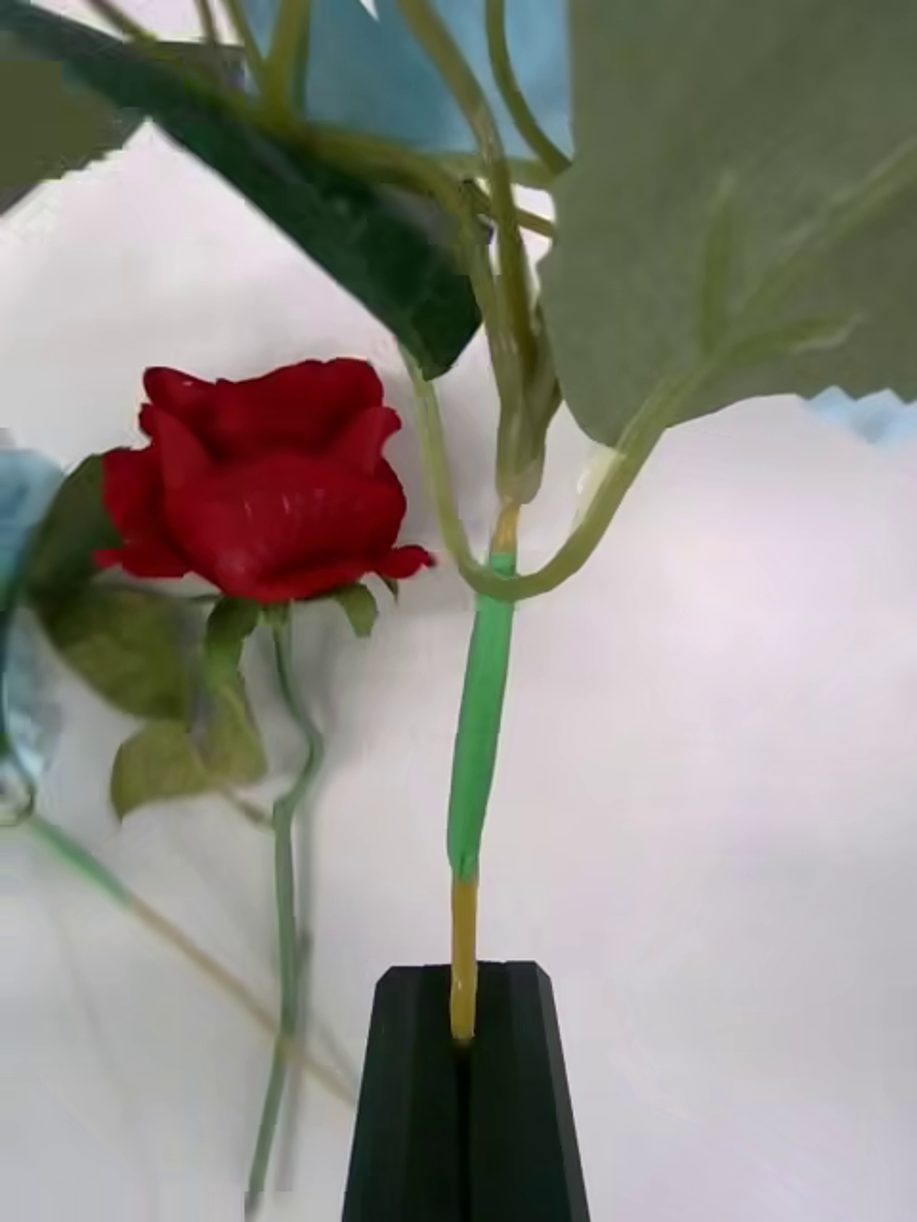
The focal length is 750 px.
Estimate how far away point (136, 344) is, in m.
0.24
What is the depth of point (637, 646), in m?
0.23
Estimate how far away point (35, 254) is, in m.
0.24
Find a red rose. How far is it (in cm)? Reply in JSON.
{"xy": [295, 482], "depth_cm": 17.8}
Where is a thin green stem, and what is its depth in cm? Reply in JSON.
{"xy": [285, 881], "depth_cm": 26.6}
